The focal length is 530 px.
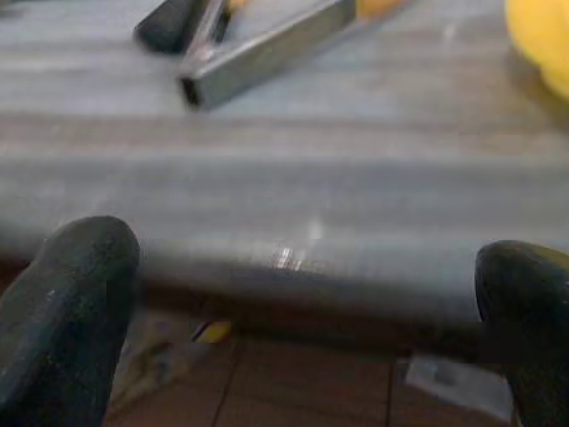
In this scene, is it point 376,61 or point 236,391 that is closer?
point 376,61

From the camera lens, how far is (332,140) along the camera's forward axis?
0.207 metres

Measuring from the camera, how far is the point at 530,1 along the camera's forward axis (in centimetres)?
18.7

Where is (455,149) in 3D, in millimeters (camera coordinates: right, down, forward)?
(65, -24, 199)

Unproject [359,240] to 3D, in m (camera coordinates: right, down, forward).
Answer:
(0.024, 0.009, 0.168)

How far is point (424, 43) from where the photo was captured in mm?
264

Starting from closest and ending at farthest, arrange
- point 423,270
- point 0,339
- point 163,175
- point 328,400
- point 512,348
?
point 0,339, point 512,348, point 423,270, point 163,175, point 328,400

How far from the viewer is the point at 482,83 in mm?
233

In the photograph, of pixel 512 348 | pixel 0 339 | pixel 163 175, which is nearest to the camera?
pixel 0 339

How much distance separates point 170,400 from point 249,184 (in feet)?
2.604

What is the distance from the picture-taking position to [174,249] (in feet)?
0.563

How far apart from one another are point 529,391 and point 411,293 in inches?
3.06

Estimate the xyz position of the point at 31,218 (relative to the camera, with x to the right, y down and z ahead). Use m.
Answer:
(-0.089, 0.002, 0.183)

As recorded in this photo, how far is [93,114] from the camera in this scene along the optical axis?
0.229 meters

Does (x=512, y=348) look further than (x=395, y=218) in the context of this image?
No

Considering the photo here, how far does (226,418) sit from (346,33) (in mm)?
739

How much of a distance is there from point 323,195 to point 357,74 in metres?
0.087

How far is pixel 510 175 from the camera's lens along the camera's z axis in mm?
186

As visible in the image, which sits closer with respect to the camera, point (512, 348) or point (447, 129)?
point (512, 348)

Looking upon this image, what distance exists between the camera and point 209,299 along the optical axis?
0.175 metres

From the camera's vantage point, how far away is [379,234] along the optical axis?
169 mm

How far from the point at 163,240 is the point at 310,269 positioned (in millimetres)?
49

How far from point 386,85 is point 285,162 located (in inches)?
2.80
